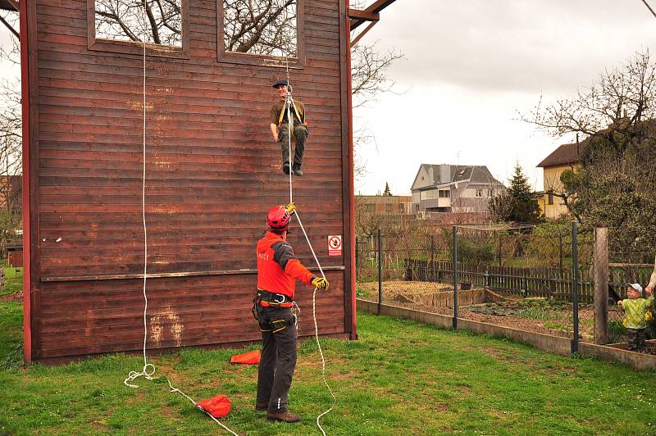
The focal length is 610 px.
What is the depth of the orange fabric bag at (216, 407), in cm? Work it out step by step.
Opposite edges: (197, 404), (231, 404)
Real span: about 36.5 cm
Apparent span = 231 - 197 = 34 px
Distance = focal length * real span / apparent span = 610 * 36.5 / 34 = 654.9 cm
